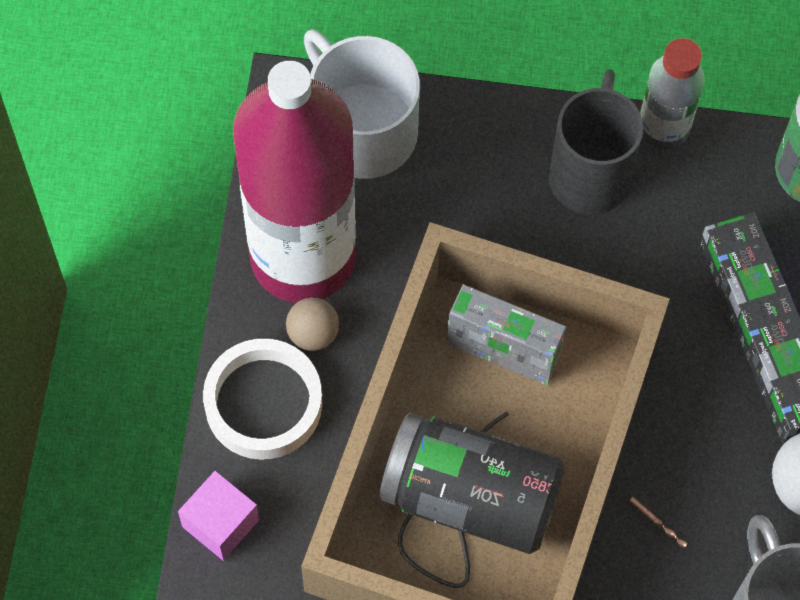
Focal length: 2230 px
How much extra distance from the camera does the spot at pixel (58,277) have compared with the box near (759,313)? No need to be exact.
Answer:
Estimated 0.7 meters.
How much extra distance from the camera does the spot at pixel (631,90) have compared with the bottle near (297,184)? No need to be exact.
Answer:
Estimated 1.0 meters.
Would you say the ball near (312,324) lies more than 2.4 meters from where the camera is? Write 1 for yes and 0 for no.
Answer:
0
Distance of the spot at pixel (564,505) from camera < 4 meters? Write 1 for yes and 0 for no.
Answer:
1
Distance from the ball near (312,324) to the box near (759,313)? No need to be exact.
Answer:
The distance is about 0.4 meters.
Let me know the depth of the spot at pixel (646,515). No need to be exact.
Answer:
Maybe 1.8 meters.
What is the distance between the bottle near (297,184) and the spot at pixel (436,419), measured point to point? No need to be exact.
Answer:
About 0.2 meters, straight-line.
